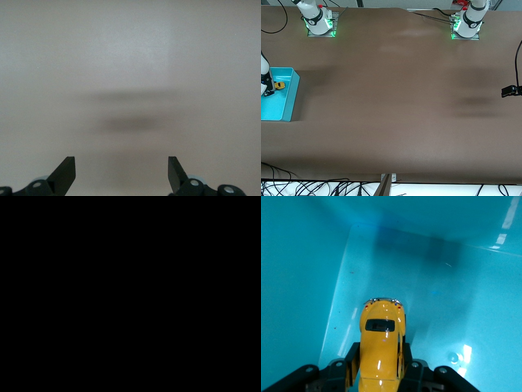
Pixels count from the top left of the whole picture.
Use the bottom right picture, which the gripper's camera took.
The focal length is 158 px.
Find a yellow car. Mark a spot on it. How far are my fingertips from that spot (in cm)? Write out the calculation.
Where the fingertips would meet: at (381, 351), depth ≈ 16.4 cm
Yellow car: at (381, 347), depth ≈ 13.8 cm
Forward = object depth - fingertip depth = 13.8 - 16.4 = -2.6 cm
Right of the fingertips ≈ 0.2 cm
Down from the fingertips ≈ -1.4 cm
Total distance = √(forward² + right² + down²) = √((-2.6)² + 0.2² + (-1.4)²) = 3.0 cm
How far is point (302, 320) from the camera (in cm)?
16.3
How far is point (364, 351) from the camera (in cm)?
13.8
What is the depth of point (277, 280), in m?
0.125
